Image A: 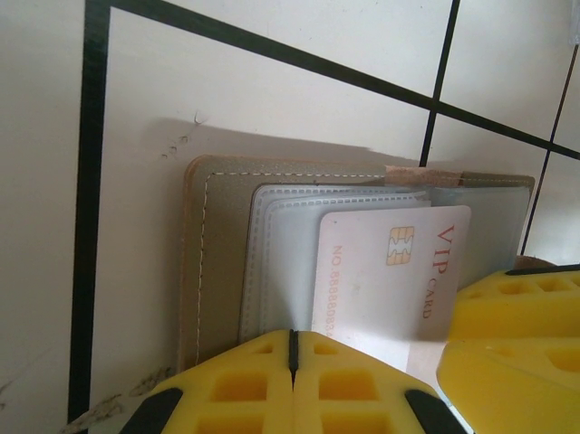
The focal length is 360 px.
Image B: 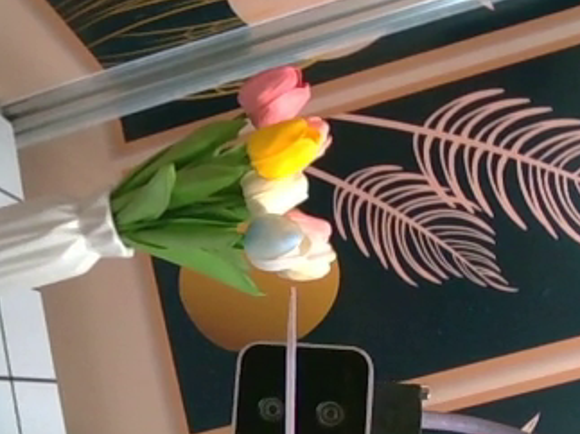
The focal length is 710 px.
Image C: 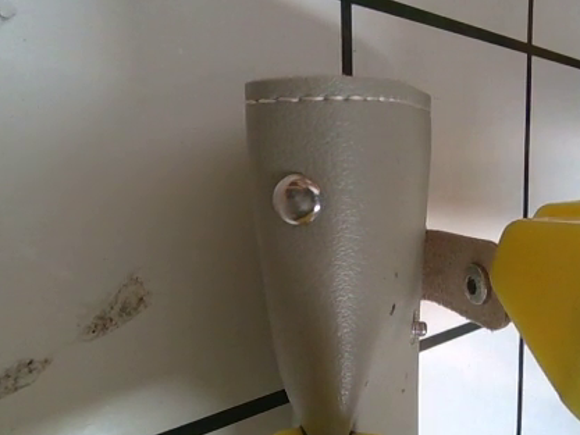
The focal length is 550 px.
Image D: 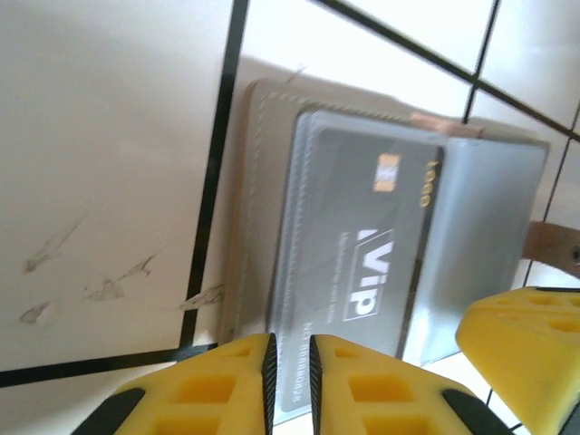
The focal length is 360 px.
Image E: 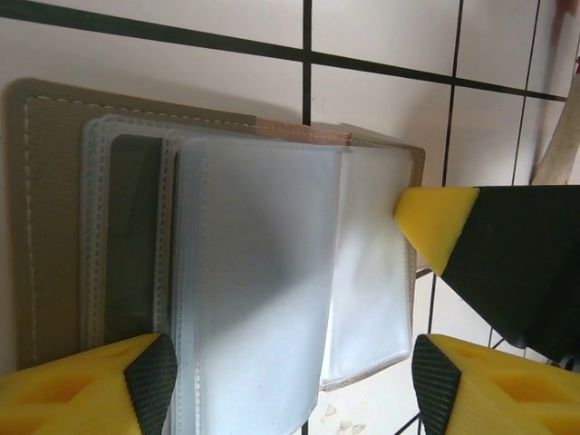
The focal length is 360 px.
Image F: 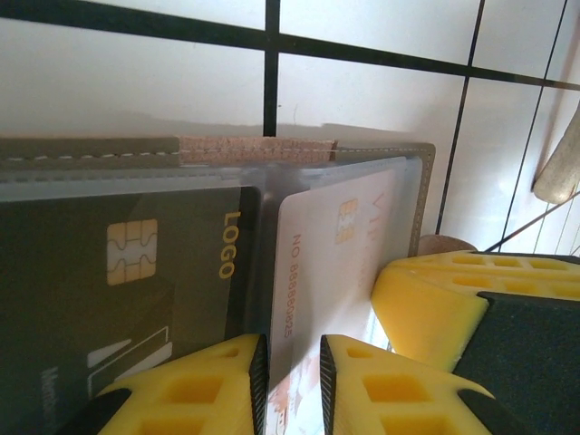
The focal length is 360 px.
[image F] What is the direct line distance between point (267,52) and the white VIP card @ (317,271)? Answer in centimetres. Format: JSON {"answer_cm": 5.5}
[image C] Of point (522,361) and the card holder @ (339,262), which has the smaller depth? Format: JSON {"answer": "card holder @ (339,262)"}
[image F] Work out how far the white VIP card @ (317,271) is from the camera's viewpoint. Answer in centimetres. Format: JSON {"answer_cm": 9.5}
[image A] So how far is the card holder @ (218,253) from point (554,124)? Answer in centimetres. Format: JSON {"answer_cm": 18.1}
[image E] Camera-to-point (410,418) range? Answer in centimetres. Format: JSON {"answer_cm": 22.0}
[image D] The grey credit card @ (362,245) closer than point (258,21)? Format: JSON {"answer": false}
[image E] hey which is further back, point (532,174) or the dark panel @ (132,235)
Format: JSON {"answer": "point (532,174)"}
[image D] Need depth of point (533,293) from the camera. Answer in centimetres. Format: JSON {"answer_cm": 14.1}
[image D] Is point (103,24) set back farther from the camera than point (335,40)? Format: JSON {"answer": false}
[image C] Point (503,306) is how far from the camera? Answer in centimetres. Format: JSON {"answer_cm": 11.3}
